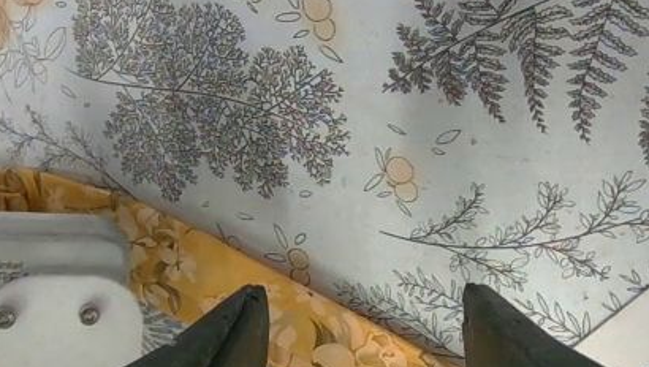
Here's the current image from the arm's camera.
The distance from the camera to the point at (168,204) is 0.296 metres.
As for the point at (282,170) and the point at (46,152), the farther away is the point at (46,152).
Going straight from the point at (168,204) to the point at (432,139) covers 0.129 metres.
Of the point at (432,139) and the point at (588,68), nearest the camera position is the point at (588,68).
Straight-line distance, the point at (592,11) to the point at (588,68): 0.015 metres.
Along the camera's viewing axis, the point at (592,11) is 0.182 metres out.
The point at (534,8) is at a depth of 0.190 metres.
